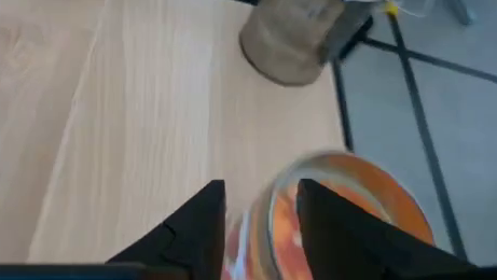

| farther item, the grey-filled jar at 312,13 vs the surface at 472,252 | the surface at 472,252 |
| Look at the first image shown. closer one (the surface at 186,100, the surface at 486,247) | the surface at 186,100 |
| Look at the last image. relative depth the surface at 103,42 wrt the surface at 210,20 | -0.04 meters |
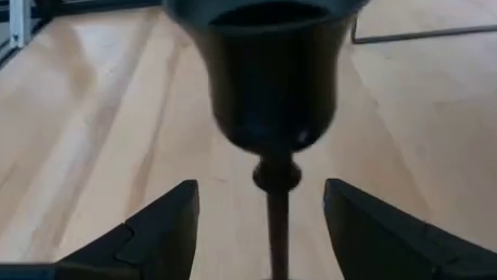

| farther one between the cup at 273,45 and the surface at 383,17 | the surface at 383,17 |
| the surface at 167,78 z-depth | 0.39 meters |
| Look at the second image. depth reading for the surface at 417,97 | 0.32 meters |
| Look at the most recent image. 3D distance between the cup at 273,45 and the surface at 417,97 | 0.31 meters |
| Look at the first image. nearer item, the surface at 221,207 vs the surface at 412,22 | the surface at 221,207 |
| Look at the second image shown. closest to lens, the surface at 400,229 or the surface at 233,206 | the surface at 400,229 |
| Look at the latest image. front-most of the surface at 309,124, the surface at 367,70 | the surface at 309,124 |
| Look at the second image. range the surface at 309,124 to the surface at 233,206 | 0.19 meters |
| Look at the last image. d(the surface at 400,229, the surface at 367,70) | 0.32 meters |
